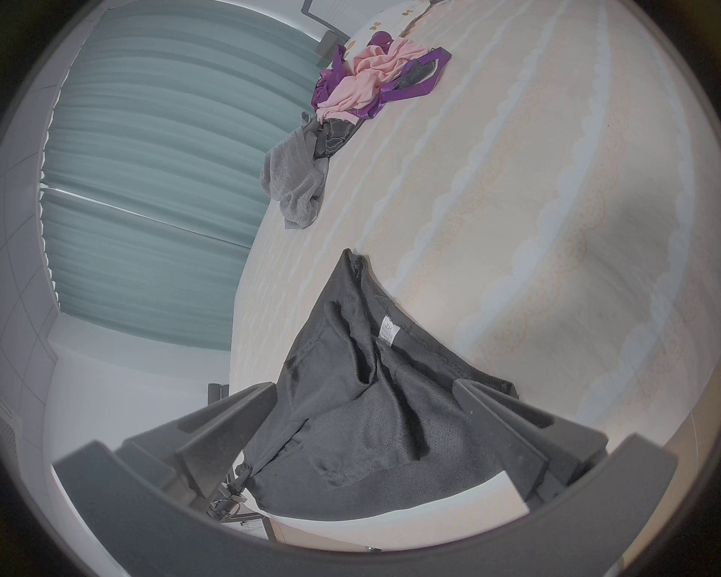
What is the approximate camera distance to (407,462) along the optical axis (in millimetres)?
96

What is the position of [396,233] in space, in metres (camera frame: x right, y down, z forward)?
(0.034, -0.052, 0.177)

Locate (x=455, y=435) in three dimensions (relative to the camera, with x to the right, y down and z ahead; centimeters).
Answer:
(5.5, 8.3, 8.8)

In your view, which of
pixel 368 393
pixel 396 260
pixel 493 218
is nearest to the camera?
pixel 493 218

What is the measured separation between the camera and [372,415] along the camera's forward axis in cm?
13.5

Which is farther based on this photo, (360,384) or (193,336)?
(193,336)

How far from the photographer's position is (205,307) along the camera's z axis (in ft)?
5.71

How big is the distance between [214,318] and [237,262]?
81.3 cm

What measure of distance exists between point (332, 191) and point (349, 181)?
0.169ft

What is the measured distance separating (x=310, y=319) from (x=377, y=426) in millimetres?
152

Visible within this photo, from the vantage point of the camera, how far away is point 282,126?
107.8 centimetres

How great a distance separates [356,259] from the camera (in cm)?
20.4

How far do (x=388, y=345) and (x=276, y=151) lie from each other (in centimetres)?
42.4

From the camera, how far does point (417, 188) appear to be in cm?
16.8

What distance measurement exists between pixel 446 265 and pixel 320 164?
15.53 inches

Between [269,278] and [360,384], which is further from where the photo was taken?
[269,278]

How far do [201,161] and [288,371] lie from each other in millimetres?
1632

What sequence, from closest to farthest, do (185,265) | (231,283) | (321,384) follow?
1. (321,384)
2. (185,265)
3. (231,283)

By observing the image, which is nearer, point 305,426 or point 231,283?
point 305,426

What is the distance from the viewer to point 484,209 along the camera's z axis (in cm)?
11.5

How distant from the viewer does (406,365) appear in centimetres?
12.9

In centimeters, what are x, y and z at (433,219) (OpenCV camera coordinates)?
(6.0, -5.7, 14.8)

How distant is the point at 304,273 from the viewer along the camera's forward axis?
0.32 m
